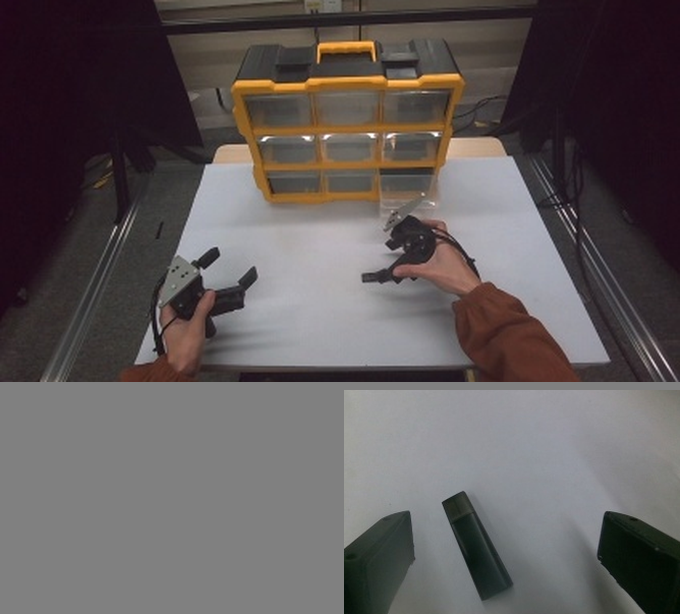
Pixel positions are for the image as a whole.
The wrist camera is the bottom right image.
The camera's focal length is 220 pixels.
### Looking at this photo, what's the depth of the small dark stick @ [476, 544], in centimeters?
12.1 centimeters

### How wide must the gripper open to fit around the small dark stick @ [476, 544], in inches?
0.6 inches

